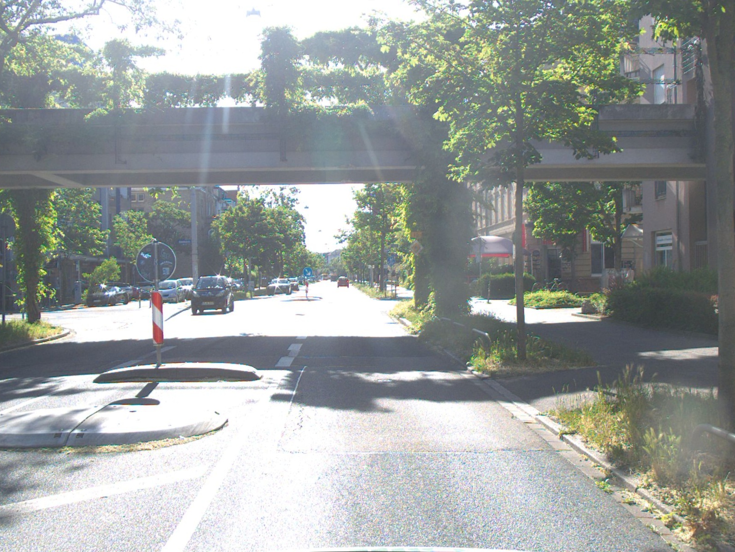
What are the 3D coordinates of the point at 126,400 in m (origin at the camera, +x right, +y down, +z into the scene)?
(-3.04, 1.49, 9.34)

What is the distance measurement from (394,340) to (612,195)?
2607cm

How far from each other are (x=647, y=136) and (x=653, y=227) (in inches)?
361

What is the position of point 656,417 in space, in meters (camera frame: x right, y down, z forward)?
(2.75, 1.28, 7.06)

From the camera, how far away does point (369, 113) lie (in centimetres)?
2191

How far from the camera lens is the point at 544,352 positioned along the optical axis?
11705 mm

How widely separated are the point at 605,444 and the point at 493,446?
98cm

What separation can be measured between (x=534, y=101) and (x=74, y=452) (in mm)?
7438

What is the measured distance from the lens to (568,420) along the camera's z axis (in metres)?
7.28

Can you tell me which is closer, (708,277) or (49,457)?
(49,457)

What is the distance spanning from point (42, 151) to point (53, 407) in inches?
598

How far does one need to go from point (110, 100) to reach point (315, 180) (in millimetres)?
7419

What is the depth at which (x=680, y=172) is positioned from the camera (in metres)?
26.5

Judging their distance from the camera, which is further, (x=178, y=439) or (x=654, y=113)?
(x=654, y=113)

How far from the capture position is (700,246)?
90.5 ft

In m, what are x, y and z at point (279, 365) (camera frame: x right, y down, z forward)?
(-1.54, 1.49, 13.06)

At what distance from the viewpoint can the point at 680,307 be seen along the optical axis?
1566 centimetres

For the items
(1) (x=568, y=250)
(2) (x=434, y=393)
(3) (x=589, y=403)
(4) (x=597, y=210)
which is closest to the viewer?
(3) (x=589, y=403)

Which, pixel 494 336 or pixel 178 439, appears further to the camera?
pixel 494 336

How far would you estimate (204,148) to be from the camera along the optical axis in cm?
2231

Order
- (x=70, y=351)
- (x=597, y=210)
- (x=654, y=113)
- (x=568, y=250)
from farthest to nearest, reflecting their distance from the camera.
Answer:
(x=568, y=250) > (x=597, y=210) > (x=654, y=113) > (x=70, y=351)

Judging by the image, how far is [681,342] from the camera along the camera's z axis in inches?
540

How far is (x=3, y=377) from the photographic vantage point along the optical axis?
1250 cm
